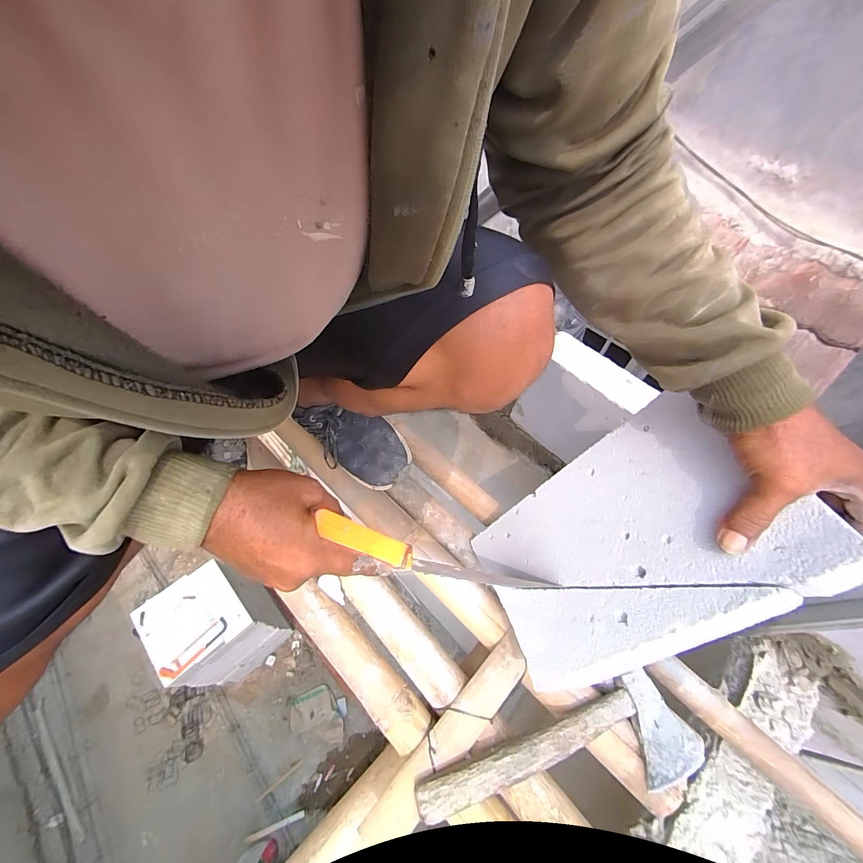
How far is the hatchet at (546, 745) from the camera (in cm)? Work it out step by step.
Opposite edges: (425, 824), (667, 705)
Actual span ≈ 30.5 cm
Span in pixels = √((667 − 425)² + (824 − 705)²) = 270 px
Focal length ≈ 360 px
Depth = focal length × actual span / span in pixels = 360 × 30.5 / 270 = 40.7 cm
